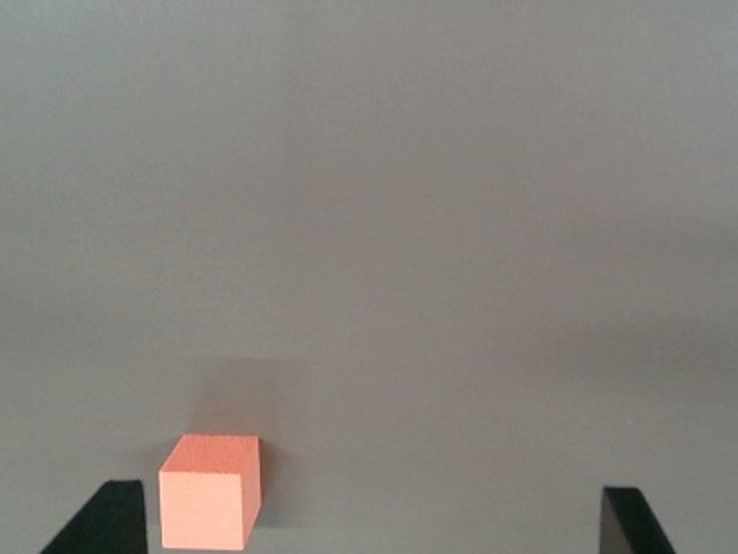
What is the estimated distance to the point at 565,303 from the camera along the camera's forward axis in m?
0.584

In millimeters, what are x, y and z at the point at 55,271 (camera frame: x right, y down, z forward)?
(-236, -6, 606)

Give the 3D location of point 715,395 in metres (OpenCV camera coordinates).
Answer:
(0.273, 0.093, 0.596)

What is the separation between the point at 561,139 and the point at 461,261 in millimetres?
117

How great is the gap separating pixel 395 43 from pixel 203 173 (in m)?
0.170

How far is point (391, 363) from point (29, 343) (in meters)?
0.281

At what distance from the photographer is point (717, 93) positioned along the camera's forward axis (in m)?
0.530

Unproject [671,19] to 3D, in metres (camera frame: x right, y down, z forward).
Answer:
(0.213, -0.182, 0.518)

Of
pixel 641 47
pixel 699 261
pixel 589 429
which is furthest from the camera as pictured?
pixel 589 429

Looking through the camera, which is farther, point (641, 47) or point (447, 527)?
point (447, 527)

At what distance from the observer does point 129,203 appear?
58.6 cm

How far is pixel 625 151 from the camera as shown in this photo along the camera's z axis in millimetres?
547

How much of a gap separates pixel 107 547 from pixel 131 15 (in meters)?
0.483

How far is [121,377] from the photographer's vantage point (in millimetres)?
628

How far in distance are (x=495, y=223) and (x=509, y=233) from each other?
13 mm

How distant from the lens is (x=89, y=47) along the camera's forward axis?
555 millimetres

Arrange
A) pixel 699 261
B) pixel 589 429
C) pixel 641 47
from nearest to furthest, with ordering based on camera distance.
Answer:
pixel 641 47, pixel 699 261, pixel 589 429

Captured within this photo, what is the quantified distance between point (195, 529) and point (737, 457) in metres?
0.425

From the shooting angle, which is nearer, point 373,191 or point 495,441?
point 373,191

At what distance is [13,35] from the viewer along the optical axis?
0.557 m

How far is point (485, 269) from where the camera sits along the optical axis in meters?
0.581

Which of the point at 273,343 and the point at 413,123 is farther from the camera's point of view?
the point at 273,343

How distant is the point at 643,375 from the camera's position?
0.596 meters
